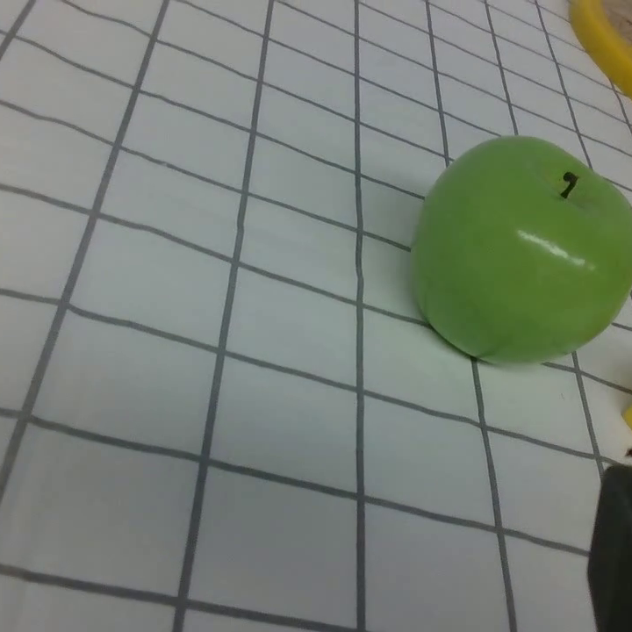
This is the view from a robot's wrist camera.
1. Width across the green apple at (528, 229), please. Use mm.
About 76 mm.
